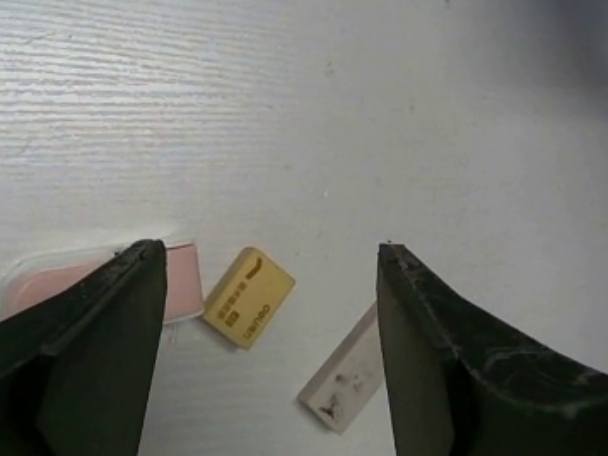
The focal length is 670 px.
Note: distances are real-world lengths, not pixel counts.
Input: what is distance between pixel (50, 325) and pixel (173, 368)
Roughly is fine.
Output: 161 millimeters
Input: From the camera's point of view, is pixel (195, 403) more than 200 millimeters away?
Output: Yep
Input: Of pixel (50, 325) and pixel (479, 422), which is a longer way from the camera?
Output: Pixel (50, 325)
Input: Depth of pixel (19, 17) from the viewer? Roughly is fine.
Output: 226 millimeters
Input: is pixel (383, 154) nearer to camera compared to pixel (94, 316)
Output: Nope
Input: How long would a straight line from pixel (479, 422) to pixel (383, 154) be? Roughly is fine.
Output: 223 millimeters
Input: Could you estimate how far pixel (173, 368) is from the camera? Roughly is fine.
Output: 250 millimeters
